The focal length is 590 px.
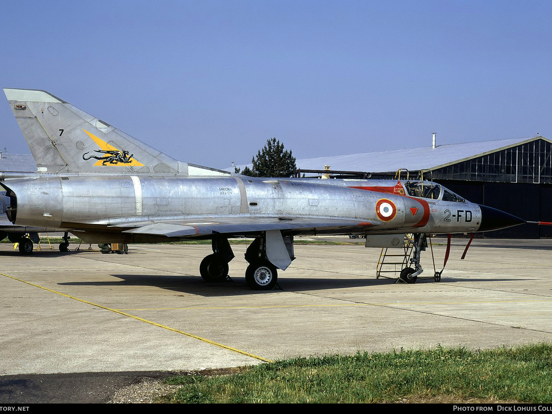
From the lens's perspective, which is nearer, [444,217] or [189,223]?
[189,223]

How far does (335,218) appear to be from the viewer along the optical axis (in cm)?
1622

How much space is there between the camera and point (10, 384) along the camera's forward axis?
5.97 m

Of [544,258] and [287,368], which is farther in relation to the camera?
[544,258]

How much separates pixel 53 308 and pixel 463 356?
7.71 meters

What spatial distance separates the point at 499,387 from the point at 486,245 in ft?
134

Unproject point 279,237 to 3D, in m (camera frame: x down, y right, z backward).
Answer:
(0.77, 0.08, -14.82)

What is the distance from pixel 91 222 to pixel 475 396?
10.7 m

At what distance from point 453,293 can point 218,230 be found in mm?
6265

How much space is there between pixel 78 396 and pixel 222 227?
8.33 meters

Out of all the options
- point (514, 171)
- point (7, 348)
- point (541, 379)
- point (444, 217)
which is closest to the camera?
point (541, 379)

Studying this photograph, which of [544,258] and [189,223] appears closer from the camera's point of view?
[189,223]

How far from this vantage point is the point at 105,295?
1356cm

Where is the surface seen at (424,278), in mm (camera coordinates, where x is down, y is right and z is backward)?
(2318, 4798, -19184)

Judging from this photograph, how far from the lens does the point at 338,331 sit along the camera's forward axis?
9.33m

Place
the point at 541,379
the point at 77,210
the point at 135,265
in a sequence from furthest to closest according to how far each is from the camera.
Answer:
the point at 135,265 > the point at 77,210 > the point at 541,379

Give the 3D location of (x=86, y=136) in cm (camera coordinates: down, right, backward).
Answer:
(-177, -478, -1495)

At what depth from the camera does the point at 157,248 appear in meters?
34.8

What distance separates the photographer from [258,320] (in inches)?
404

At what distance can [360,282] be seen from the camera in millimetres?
17873

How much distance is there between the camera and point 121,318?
1031 cm

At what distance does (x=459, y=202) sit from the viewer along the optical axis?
18246 mm

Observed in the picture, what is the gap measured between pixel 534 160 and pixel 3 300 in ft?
195
